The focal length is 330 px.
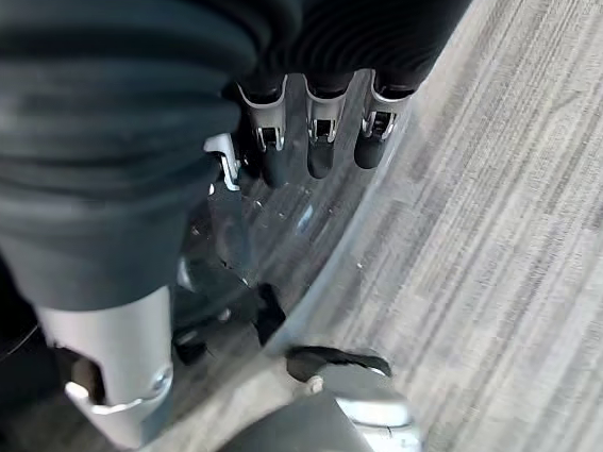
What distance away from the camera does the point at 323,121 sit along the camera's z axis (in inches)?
6.22

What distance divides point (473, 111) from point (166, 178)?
732 mm

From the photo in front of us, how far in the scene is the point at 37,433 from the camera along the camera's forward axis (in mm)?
160

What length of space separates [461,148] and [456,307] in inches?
11.95

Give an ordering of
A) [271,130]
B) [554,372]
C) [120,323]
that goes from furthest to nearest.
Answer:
1. [554,372]
2. [271,130]
3. [120,323]

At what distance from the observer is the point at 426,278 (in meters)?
0.65

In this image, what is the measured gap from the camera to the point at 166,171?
6.4 cm

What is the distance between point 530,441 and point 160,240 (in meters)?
0.74

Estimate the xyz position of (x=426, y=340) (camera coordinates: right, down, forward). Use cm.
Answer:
(23.7, 21.8, 62.8)

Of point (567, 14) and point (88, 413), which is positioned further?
point (567, 14)

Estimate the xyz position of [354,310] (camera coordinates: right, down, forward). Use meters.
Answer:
(0.108, 0.172, 0.676)

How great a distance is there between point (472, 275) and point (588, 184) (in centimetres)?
24.4

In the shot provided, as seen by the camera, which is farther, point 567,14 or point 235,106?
point 567,14

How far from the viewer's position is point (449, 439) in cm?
59.4

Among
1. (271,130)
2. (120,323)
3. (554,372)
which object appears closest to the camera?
(120,323)

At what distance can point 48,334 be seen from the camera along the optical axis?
0.229 feet

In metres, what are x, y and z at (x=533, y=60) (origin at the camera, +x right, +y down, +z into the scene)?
(0.428, -0.305, 0.656)

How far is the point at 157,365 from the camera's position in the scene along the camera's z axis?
7.8 cm

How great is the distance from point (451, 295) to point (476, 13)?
55.5 centimetres

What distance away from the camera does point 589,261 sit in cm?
57.9

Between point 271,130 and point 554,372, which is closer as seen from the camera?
point 271,130

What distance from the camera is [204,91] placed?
0.203 feet

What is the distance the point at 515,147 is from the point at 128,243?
0.73 m
